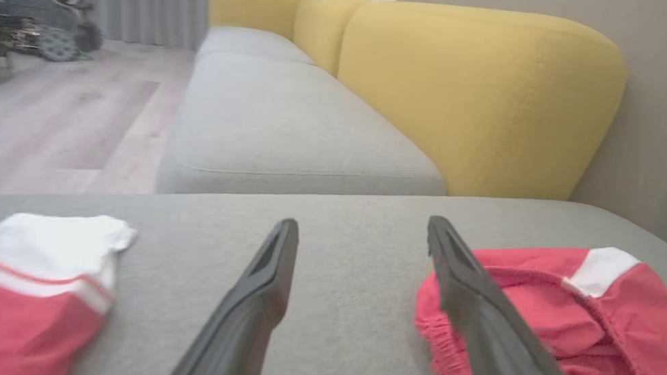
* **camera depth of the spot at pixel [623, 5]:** 68.3 centimetres
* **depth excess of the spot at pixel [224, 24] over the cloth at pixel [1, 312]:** 231.6 centimetres
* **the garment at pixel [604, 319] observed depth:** 21.0 centimetres
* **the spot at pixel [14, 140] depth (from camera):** 121.1 centimetres
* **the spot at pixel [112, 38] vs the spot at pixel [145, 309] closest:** the spot at pixel [145, 309]
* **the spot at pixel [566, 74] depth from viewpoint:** 58.5 centimetres
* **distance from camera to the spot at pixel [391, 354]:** 23.8 centimetres
